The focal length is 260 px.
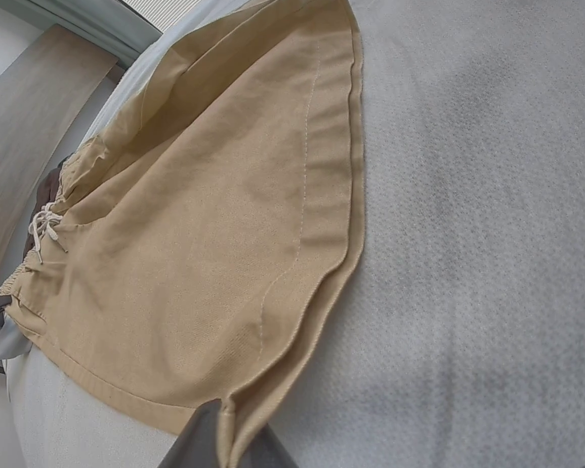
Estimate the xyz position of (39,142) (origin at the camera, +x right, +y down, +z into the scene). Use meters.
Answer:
(-0.929, -0.393, 0.683)

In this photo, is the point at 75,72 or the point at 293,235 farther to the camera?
the point at 75,72

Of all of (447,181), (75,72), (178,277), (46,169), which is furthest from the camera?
(75,72)

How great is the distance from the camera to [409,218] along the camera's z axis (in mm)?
79

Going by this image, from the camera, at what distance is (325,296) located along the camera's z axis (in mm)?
78

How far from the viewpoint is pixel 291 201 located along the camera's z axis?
10.1 cm

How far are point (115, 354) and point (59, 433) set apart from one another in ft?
0.432

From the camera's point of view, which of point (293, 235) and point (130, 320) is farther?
point (130, 320)

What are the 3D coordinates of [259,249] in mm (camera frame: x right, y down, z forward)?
(-12, 6, 100)

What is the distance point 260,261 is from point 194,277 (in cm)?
3.5

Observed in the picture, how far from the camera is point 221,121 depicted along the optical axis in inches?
5.29

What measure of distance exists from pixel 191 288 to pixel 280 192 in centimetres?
5.6

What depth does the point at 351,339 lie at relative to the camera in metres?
0.071

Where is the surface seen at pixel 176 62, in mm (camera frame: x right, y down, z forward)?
(-68, -114, 144)

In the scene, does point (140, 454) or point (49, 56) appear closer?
point (140, 454)

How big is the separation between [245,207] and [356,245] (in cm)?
5.0

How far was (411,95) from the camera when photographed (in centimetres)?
9.6

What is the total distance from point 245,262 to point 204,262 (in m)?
0.022

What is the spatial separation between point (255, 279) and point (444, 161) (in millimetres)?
76

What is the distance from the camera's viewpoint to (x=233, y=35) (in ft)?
0.444

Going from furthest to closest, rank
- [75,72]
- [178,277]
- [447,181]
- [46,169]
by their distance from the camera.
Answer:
[75,72] → [46,169] → [178,277] → [447,181]

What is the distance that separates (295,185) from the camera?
102 mm

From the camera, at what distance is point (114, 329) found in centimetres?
12.5
